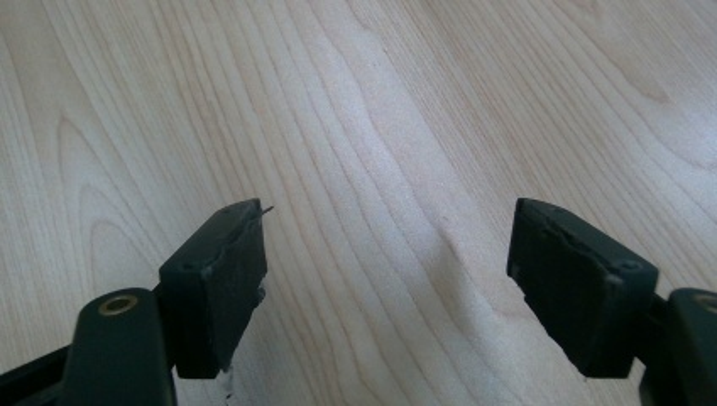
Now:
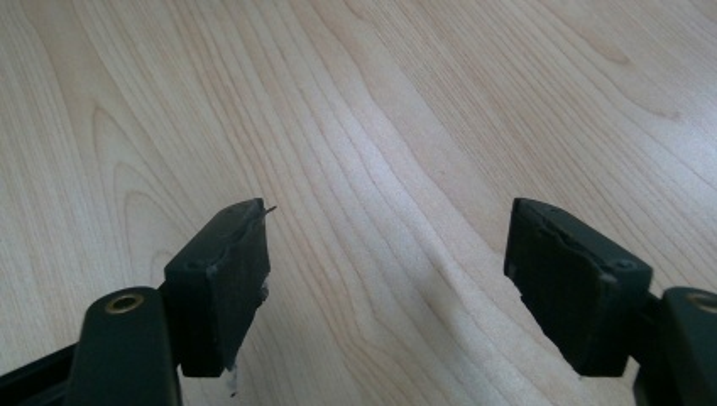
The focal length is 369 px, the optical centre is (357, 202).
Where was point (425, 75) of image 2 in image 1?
[434, 101]
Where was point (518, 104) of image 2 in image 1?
[537, 141]
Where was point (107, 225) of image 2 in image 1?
[70, 257]
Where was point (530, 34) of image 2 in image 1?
[557, 58]
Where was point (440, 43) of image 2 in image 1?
[455, 63]
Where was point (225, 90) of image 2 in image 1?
[208, 106]
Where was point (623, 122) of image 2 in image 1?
[653, 170]
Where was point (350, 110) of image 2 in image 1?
[348, 138]
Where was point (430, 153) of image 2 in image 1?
[433, 194]
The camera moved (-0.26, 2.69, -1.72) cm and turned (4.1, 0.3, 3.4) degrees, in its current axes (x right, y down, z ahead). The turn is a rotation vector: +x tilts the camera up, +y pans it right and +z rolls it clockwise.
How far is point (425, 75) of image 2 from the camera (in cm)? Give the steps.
In image 1: (434, 101)
Lens distortion: small
Corrected for the turn = (434, 101) rotated by (-4.1, -0.3, -3.4) degrees = (425, 125)
Parallax in y = 125 - 75 = 50 px
Pixels from centre = 125 - 202 = -77 px
Depth = (focal length · move down - pixels from centre · move ahead) / parallax = (369 · 2.69 - (-77) · (-1.72)) / 50 = (992.61 - 132.44) / 50 = 860.17 / 50 = 17.2 cm
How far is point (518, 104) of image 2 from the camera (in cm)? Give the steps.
In image 1: (537, 141)
Lens distortion: small
Corrected for the turn = (537, 141) rotated by (-4.1, -0.3, -3.4) degrees = (530, 158)
Parallax in y = 158 - 104 = 54 px
Pixels from centre = 158 - 202 = -44 px
Depth = (focal length · move down - pixels from centre · move ahead) / parallax = (369 · 2.69 - (-44) · (-1.72)) / 54 = (992.61 - 75.68) / 54 = 916.93 / 54 = 17.0 cm
